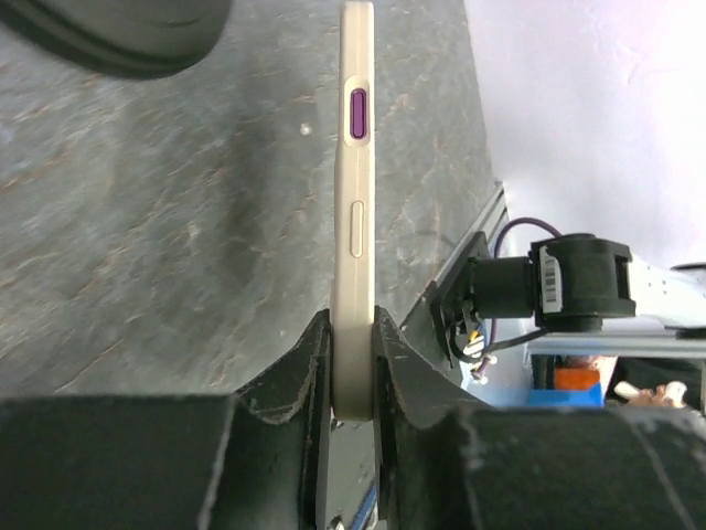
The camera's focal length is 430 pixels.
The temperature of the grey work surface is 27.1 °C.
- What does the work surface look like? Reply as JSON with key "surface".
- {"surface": "grey, stone-patterned"}
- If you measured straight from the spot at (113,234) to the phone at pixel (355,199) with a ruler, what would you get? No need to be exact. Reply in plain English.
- The estimated distance from the phone at pixel (355,199) to the spot at (113,234) is 79 mm.
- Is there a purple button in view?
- Yes, there is a purple button in view.
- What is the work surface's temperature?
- The work surface's temperature is 27.1 °C.
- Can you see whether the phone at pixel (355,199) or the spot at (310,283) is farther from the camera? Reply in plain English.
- Of the phone at pixel (355,199) and the spot at (310,283), the camera is farther from the spot at (310,283).
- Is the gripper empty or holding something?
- Holding something
